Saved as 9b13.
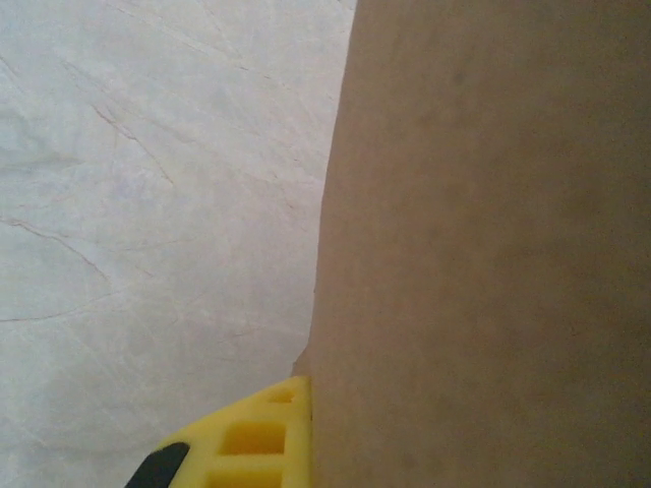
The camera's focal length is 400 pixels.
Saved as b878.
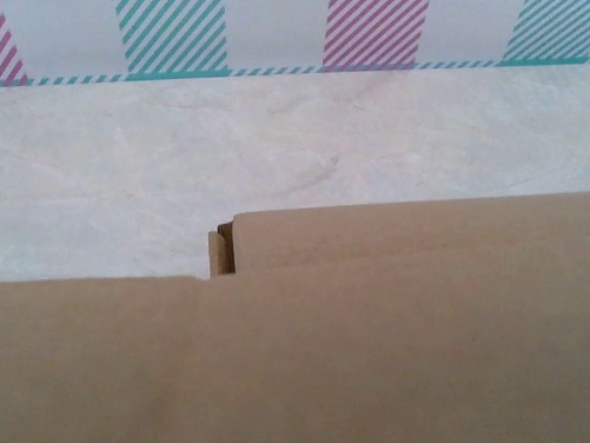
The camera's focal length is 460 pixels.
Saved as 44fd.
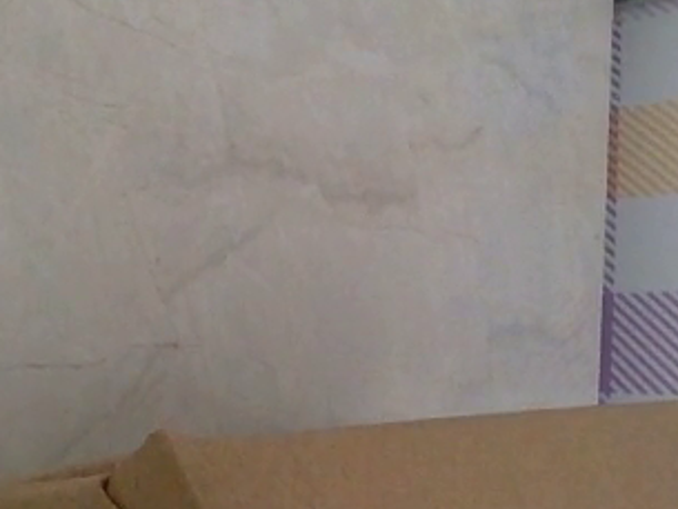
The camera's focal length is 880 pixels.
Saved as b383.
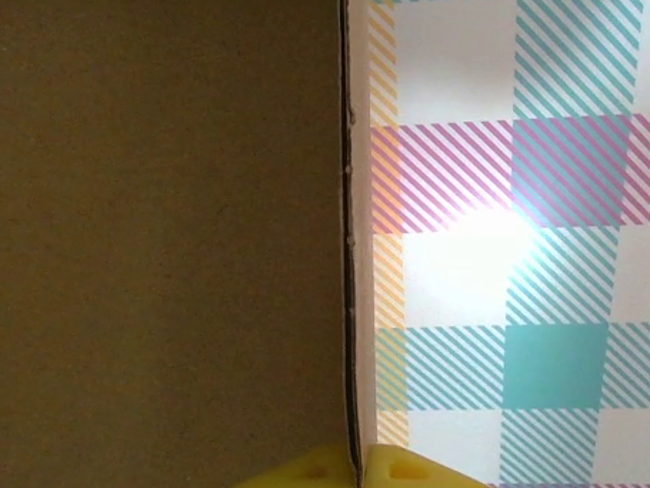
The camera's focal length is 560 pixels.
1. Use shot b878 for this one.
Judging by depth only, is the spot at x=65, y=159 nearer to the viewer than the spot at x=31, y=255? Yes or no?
no
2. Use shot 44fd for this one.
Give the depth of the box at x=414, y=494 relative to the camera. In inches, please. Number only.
4.8
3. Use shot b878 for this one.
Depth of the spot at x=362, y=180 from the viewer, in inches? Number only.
12.1
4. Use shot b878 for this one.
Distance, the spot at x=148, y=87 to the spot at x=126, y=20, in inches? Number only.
2.3
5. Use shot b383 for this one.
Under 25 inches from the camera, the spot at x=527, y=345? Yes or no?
yes
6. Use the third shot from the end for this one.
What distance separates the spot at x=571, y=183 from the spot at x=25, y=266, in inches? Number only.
13.5
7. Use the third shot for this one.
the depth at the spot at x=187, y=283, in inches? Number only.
11.6
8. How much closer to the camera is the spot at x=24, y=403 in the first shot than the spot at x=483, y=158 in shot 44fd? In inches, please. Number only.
13.5
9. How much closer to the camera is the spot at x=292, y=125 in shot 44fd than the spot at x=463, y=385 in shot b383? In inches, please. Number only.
6.2
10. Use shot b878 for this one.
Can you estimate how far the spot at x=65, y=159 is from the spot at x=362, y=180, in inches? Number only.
7.8
